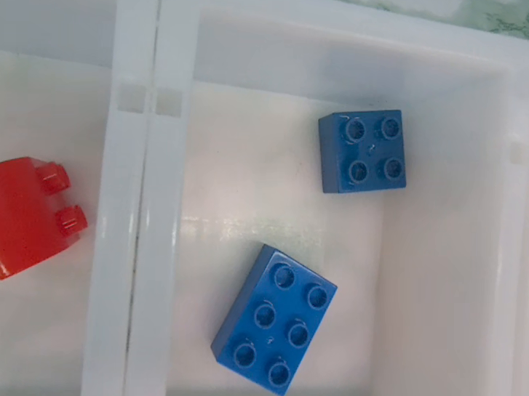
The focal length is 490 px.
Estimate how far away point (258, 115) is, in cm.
21.5
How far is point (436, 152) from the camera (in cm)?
18.9
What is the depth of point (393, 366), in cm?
20.9
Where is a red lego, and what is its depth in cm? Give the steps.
Pixel: (24, 214)
Endpoints: (4, 162), (47, 259)
Size in pixels = sqrt((47 - 4)**2 + (259 - 162)**2) = 106 px
True size ~ 3.2 cm
Depth = focal length * true size / size in pixels = 490 * 3.2 / 106 = 14.8 cm
